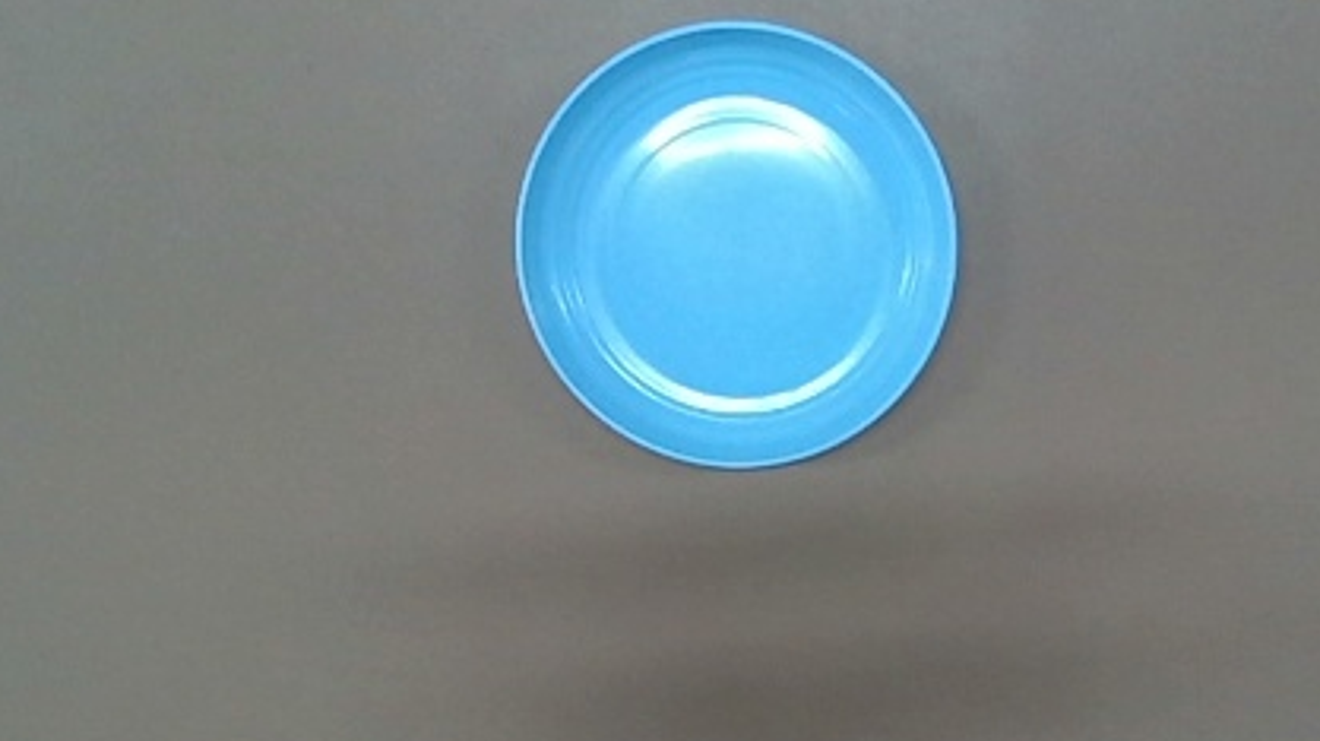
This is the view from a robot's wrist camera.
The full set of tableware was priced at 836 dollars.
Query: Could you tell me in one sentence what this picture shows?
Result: An empty, round blue plate sits on a plain grey-brown surface, seen from above.
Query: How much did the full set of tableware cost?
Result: It was priced at 836 dollars.
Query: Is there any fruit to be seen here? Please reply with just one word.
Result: No
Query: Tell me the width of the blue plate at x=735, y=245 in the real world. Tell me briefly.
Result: I'd say 20 centimeters.
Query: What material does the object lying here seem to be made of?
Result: It looks like it is made of shiny, smooth plastic.
